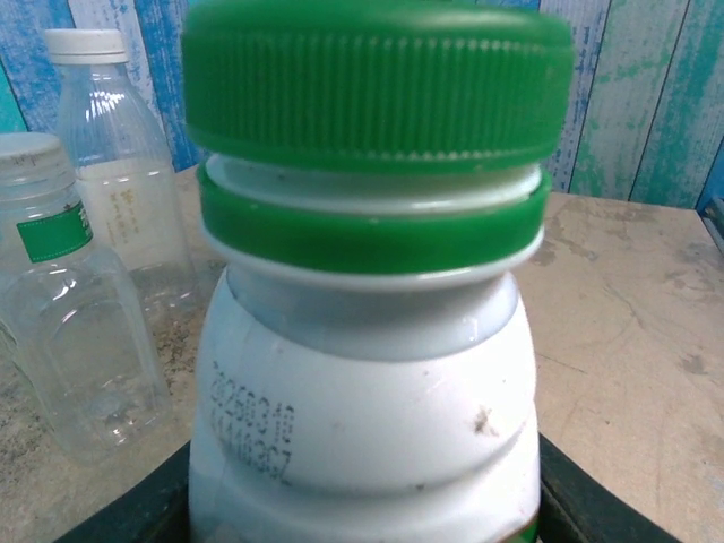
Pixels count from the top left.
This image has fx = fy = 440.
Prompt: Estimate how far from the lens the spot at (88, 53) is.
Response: Its depth is about 24.4 cm.

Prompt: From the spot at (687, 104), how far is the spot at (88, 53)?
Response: Roughly 64.0 cm.

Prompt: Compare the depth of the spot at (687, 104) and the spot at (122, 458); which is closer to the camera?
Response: The spot at (122, 458) is closest.

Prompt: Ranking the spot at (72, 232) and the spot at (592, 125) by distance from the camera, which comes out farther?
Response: It's the spot at (592, 125).

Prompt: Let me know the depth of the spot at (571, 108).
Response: I'd estimate 59.8 cm.

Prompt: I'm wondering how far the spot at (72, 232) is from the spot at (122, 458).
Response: About 12.6 cm, straight-line.

